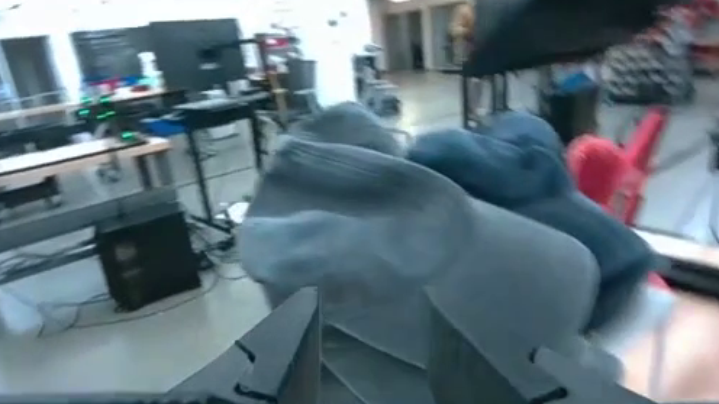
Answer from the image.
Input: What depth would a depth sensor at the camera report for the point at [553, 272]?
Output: 31 centimeters
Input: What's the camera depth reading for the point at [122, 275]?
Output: 218 centimeters
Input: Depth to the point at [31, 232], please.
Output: 210 centimeters
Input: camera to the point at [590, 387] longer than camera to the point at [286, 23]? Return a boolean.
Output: False
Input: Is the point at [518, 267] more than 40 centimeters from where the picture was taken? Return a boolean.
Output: False
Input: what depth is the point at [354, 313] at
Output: 31 centimeters
